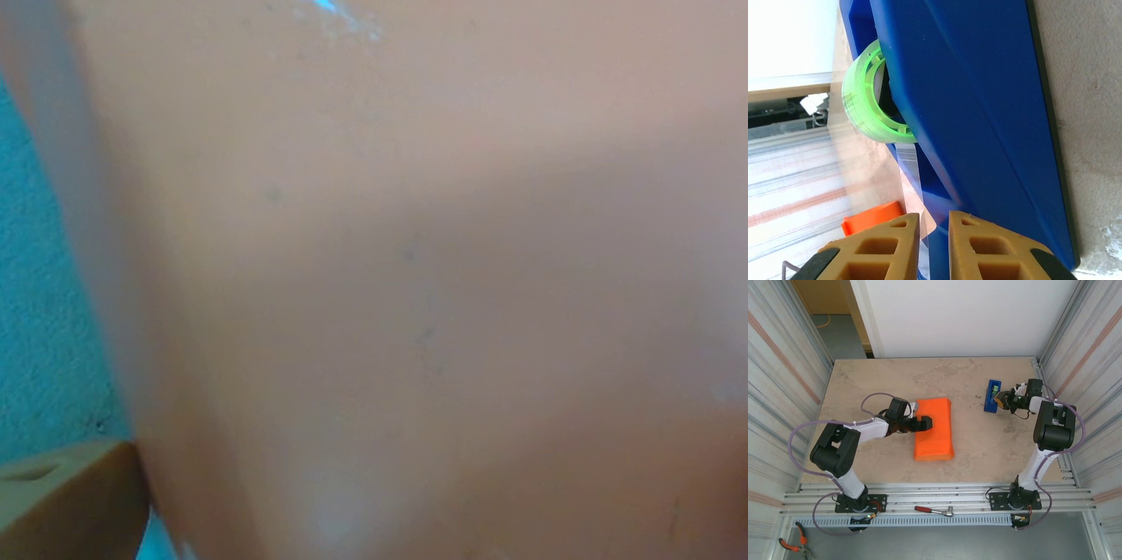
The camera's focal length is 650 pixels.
which direction should the robot hand go, and how much, to face the paper at [478, 196] straight on
1) 0 cm to the right, 4 cm down
2) 0 cm to the right, 4 cm up
2
Depth of the paper at [478, 196] from the viewer?
1) 39 cm
2) 18 cm
3) 8 cm
3
